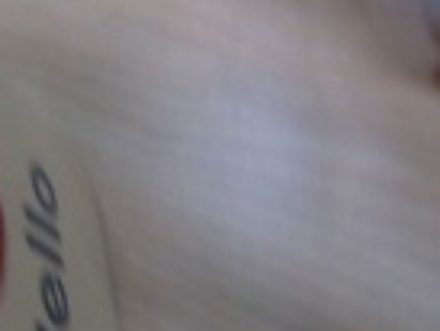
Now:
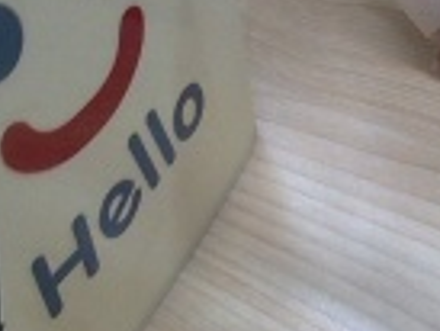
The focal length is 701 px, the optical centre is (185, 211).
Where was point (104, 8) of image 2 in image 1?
moved
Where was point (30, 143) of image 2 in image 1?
moved
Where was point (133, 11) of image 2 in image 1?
moved
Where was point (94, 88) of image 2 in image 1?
moved
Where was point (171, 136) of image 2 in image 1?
moved
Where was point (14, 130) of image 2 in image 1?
moved
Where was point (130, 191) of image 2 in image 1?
moved
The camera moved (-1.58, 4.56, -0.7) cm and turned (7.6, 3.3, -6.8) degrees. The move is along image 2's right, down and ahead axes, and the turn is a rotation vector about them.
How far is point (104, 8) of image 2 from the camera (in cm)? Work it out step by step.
Same point in image 1: it moved, so can't triangulate
Depth by eye ≈ 14.6 cm
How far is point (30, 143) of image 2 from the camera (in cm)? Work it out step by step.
Same point in image 1: it moved, so can't triangulate
Depth by eye ≈ 14.1 cm
